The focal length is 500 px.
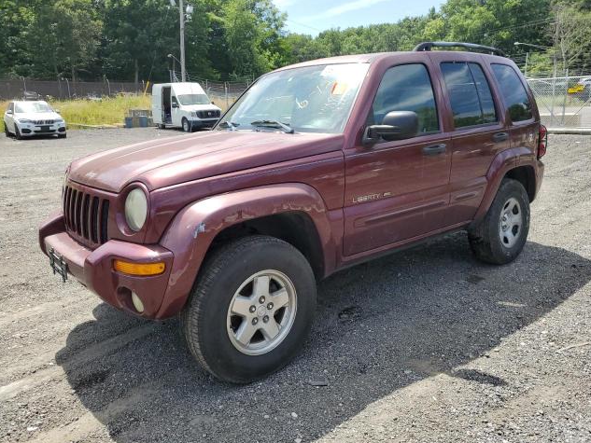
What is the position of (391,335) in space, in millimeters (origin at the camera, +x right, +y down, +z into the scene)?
(690, 817, 3585)

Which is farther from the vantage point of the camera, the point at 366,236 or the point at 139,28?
the point at 139,28

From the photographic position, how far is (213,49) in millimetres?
73034

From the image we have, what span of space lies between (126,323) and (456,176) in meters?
2.91

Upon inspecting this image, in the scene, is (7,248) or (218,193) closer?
(218,193)

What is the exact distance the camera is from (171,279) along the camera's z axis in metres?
2.63

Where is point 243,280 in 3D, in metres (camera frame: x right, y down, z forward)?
(-0.30, 0.33, 2.84)

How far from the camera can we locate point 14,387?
3.03 meters

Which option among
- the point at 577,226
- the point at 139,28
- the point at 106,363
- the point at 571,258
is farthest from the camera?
the point at 139,28

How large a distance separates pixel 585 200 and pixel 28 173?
35.5 feet

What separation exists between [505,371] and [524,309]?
3.41ft

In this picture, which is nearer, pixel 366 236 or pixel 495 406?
pixel 495 406

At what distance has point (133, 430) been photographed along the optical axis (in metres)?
2.63

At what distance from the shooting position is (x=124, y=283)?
2670 mm

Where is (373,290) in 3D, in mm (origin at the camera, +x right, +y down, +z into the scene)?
(693, 610, 4413)

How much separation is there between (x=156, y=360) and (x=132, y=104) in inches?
1253

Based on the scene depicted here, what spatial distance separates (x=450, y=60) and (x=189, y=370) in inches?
129

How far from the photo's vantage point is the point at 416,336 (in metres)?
3.57

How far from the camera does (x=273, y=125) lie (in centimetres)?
378

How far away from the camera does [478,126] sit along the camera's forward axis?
439 centimetres

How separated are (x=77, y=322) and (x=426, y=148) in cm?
303

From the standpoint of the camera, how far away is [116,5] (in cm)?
6095

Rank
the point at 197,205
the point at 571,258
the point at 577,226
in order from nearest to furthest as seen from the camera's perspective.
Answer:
1. the point at 197,205
2. the point at 571,258
3. the point at 577,226
